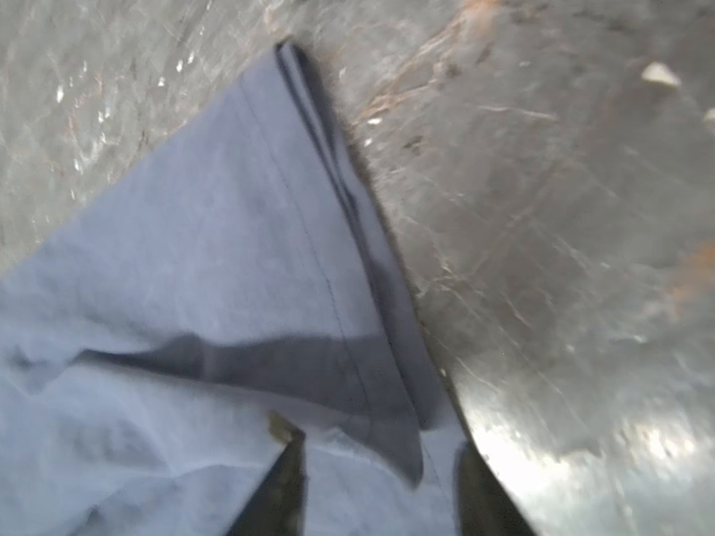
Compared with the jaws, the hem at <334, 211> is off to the left.
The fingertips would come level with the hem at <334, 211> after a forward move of 0.067 m.
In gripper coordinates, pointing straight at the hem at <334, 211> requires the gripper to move up.
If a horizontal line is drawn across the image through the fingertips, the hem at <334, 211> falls above it.
